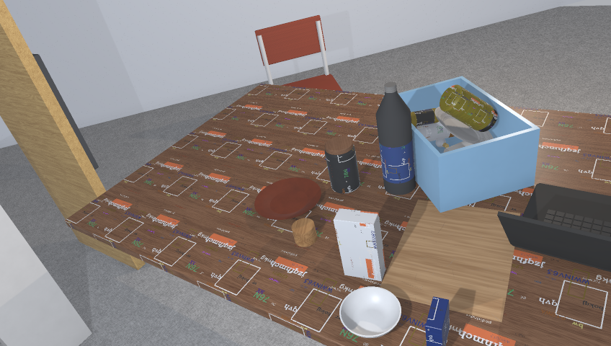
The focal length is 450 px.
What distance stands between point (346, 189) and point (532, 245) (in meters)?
0.50

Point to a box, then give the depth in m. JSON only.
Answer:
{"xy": [360, 244], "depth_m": 0.967}

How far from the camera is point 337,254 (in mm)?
1109

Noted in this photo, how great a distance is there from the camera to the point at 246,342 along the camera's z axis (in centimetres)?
194.1

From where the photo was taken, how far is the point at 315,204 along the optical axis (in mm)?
1257

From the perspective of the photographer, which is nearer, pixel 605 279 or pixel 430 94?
pixel 605 279

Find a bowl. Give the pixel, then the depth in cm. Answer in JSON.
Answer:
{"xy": [370, 312], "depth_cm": 94.3}

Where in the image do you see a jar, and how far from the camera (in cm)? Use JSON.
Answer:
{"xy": [467, 108], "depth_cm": 117.6}

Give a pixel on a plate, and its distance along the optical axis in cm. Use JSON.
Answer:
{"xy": [287, 198], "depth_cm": 133.2}

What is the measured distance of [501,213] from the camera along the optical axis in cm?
84.1

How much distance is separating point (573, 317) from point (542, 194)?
35.9 cm

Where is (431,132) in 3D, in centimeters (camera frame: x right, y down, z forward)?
(37.1, -12.0, 133.7)

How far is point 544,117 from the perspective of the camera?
1.43m

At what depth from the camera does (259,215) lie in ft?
4.26

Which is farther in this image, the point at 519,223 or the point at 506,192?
the point at 506,192

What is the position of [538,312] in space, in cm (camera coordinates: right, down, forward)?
(45.0, 26.9, 87.3)

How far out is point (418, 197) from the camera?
1.23 metres

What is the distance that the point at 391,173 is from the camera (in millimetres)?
1218

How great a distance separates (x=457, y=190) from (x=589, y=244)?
36.1cm

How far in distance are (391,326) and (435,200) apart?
0.40 metres

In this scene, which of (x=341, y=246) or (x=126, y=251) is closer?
(x=341, y=246)
